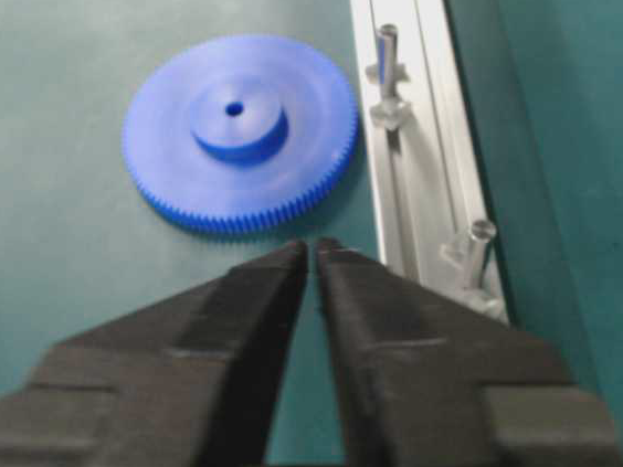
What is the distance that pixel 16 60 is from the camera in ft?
1.676

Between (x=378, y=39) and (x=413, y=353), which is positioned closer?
(x=413, y=353)

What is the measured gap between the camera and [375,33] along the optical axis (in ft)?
1.514

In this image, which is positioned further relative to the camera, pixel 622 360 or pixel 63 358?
pixel 622 360

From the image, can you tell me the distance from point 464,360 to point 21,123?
1.502 ft

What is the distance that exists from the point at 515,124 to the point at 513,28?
8.0cm

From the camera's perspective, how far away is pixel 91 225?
1.419 ft

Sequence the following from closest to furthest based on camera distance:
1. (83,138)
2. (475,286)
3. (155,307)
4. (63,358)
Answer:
(63,358) → (155,307) → (475,286) → (83,138)

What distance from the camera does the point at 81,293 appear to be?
1.345ft

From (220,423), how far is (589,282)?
342mm

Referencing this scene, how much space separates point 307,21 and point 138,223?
0.613ft

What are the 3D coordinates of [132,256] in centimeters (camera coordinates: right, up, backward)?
(-10.5, -1.4, -41.9)

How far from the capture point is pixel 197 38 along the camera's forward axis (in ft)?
1.648

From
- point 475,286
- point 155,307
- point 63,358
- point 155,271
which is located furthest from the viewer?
point 155,271

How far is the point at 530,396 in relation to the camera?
79 mm

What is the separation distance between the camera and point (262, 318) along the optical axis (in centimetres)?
10.1

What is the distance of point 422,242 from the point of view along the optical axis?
15.10 inches

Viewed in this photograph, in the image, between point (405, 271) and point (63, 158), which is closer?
point (405, 271)

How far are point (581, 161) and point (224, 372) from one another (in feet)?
1.253

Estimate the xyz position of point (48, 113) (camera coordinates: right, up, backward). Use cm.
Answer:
(-17.7, 8.1, -48.2)

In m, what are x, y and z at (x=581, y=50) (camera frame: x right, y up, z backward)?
(0.173, 0.118, -0.461)

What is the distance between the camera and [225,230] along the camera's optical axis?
418 millimetres

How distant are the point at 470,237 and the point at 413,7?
209 millimetres
